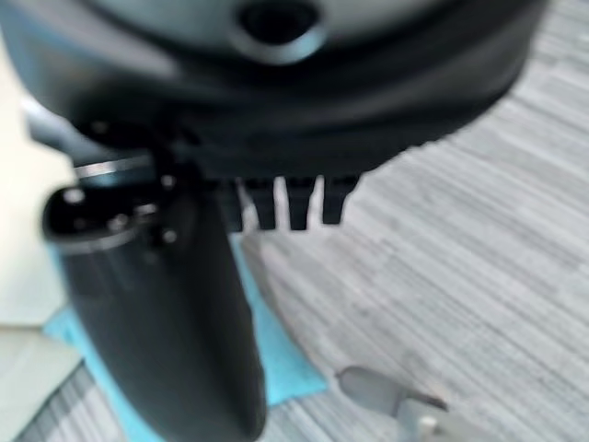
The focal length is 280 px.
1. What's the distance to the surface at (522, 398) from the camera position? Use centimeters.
The camera is 46.9 centimeters from the surface at (522, 398).
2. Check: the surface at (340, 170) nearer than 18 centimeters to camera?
yes
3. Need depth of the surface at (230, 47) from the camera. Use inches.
Roughly 1.7 inches.
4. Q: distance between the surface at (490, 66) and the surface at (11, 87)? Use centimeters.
They're about 68.8 centimeters apart.
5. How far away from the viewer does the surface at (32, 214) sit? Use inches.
Around 15.3 inches.
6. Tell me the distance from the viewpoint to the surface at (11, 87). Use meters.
The surface at (11, 87) sits about 0.459 meters away.
